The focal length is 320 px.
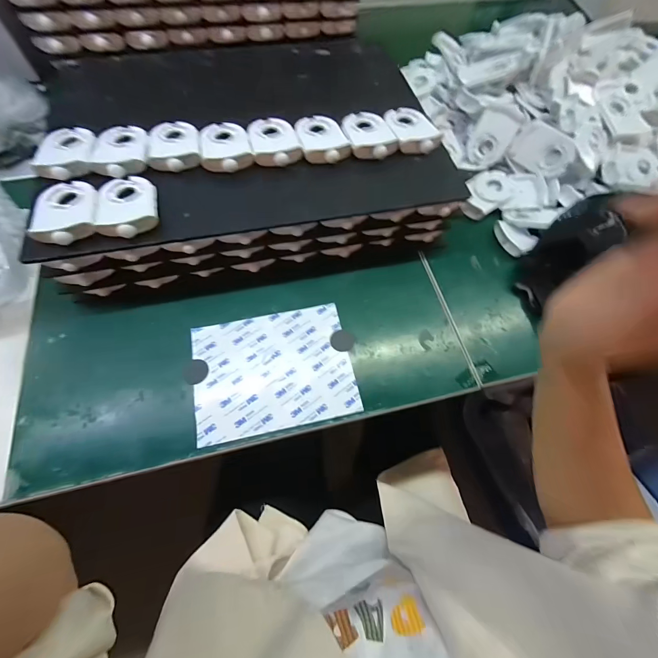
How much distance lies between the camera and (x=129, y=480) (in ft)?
1.380

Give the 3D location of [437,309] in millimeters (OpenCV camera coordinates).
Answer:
(138, -25, 412)

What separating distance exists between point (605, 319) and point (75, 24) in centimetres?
74.8

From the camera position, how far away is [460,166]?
506mm

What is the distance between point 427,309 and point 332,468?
35.6cm

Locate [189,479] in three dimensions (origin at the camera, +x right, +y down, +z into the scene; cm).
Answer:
(-21.3, 23.1, 49.7)

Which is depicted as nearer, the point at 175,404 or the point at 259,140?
the point at 175,404

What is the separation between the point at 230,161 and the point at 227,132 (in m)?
0.066

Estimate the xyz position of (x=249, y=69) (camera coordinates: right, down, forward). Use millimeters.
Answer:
(-120, -391, 488)

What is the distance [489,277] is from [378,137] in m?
0.233

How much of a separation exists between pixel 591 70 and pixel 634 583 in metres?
0.719

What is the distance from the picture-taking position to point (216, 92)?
460 mm

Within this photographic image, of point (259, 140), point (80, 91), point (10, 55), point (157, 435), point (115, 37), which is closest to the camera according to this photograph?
point (157, 435)

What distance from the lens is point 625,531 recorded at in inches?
10.07

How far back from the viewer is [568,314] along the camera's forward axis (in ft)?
0.693

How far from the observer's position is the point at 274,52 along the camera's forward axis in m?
0.509

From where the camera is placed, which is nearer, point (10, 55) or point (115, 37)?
point (115, 37)

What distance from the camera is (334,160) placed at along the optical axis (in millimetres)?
395

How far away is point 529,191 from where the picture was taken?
486 millimetres

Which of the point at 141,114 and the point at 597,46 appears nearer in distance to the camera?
the point at 141,114

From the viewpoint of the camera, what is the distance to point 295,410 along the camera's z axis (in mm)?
348

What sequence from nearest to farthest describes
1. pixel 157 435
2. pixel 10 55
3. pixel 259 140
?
pixel 157 435, pixel 259 140, pixel 10 55

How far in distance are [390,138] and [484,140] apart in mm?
213
